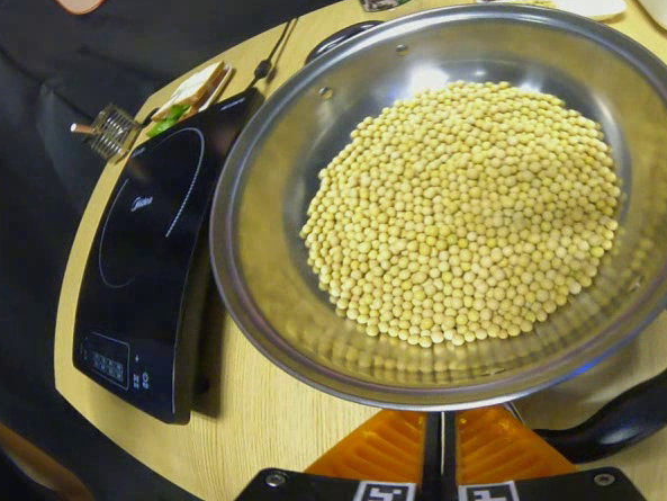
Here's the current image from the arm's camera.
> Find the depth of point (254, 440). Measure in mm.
215 millimeters
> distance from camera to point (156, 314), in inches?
9.5 inches
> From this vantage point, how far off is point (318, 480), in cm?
7.2 centimeters
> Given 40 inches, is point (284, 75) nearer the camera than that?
yes
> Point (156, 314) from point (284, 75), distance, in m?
0.367 meters
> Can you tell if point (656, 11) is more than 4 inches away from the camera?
yes
